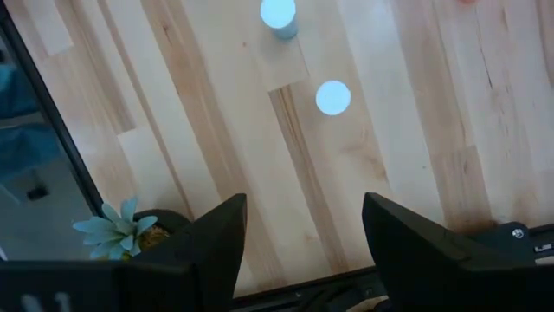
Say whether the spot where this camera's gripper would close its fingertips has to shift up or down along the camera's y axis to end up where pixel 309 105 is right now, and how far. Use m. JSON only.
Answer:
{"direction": "up", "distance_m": 0.072}

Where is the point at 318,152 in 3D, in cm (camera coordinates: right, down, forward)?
(3.8, -0.7, 28.8)

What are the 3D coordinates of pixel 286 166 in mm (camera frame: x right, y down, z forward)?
(5, 8, 295)

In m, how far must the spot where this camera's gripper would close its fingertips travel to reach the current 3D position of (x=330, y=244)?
0.22

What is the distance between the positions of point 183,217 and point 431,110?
0.28 meters

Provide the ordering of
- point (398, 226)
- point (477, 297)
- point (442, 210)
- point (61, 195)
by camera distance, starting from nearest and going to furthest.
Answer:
1. point (477, 297)
2. point (398, 226)
3. point (442, 210)
4. point (61, 195)

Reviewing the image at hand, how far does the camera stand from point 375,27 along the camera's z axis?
255 mm

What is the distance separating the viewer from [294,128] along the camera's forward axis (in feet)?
0.94

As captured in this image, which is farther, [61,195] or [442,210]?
[61,195]

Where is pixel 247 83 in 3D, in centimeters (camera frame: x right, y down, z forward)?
(-3.5, -7.6, 28.0)

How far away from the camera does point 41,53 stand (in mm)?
297

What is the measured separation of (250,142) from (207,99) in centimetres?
6.3

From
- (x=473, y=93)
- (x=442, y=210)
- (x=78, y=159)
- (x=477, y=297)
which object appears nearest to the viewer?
(x=477, y=297)

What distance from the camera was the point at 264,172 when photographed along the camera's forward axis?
300 millimetres

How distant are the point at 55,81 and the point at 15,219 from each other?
4.067 ft

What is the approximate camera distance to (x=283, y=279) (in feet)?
1.07

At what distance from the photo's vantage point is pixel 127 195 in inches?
12.82

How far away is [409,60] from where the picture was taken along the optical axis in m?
0.26

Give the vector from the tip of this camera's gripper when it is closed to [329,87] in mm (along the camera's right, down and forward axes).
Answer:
(26, -73, 105)

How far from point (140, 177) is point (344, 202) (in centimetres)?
23.0

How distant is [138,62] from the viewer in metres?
0.29

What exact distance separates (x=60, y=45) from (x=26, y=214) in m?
1.21

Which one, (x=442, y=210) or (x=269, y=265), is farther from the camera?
(x=269, y=265)

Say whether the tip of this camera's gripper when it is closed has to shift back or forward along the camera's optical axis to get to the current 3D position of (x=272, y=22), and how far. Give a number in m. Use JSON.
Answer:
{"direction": "forward", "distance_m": 0.099}

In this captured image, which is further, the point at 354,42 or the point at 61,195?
the point at 61,195

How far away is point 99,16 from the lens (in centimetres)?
28.2

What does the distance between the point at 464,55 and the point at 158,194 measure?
343 mm
